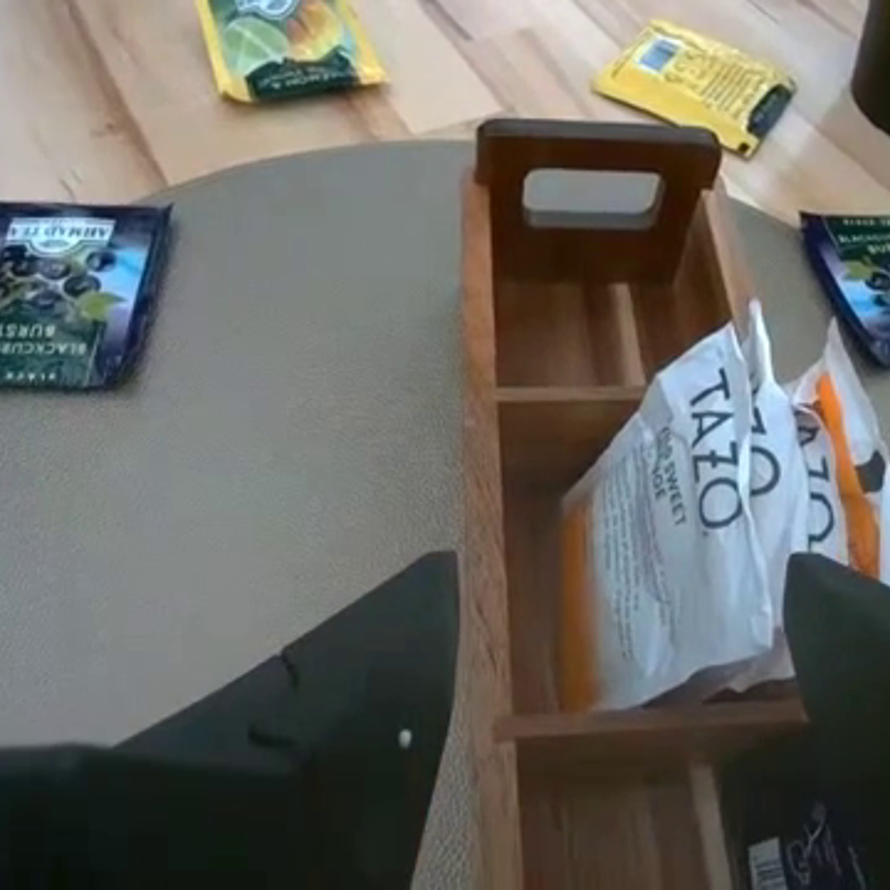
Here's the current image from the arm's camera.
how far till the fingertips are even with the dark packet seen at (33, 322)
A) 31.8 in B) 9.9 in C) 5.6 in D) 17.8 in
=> C
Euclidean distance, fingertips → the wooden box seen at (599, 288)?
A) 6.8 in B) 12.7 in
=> A
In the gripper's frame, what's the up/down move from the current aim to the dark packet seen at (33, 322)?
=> Up 0.3 in.
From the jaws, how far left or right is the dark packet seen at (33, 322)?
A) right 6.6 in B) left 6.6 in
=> B
